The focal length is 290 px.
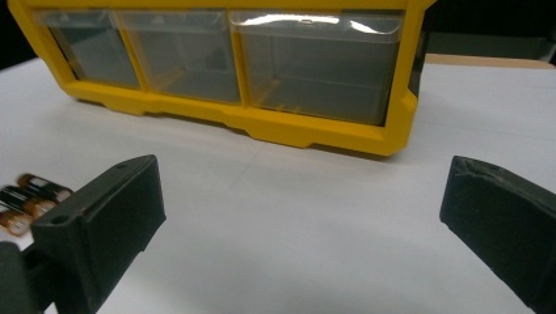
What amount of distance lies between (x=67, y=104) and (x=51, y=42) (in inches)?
2.89

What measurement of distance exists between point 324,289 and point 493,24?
58.50 inches

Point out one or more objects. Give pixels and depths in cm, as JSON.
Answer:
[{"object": "batteries", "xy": [29, 196], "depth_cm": 20.4}]

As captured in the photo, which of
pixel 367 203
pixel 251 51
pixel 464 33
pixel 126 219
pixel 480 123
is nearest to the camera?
pixel 126 219

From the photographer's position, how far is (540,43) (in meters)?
1.14

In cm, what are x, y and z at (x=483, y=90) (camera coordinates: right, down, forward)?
(21.3, -6.8, 29.3)

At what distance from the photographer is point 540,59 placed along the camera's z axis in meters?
1.09

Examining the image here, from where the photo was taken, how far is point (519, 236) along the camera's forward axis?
6.7cm

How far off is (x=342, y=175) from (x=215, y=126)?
5.42 inches

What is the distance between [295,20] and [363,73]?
5.8 cm

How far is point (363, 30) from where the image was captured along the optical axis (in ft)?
0.55

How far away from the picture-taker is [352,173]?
21.5 centimetres

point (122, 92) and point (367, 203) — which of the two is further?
point (122, 92)

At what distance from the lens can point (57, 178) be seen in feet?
0.78

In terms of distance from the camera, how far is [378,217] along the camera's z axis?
18.1 centimetres

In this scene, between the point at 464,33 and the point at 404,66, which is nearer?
the point at 404,66

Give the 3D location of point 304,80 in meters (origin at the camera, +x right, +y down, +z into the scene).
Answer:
(0.021, -0.058, 0.217)

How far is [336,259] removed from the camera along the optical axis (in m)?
0.16
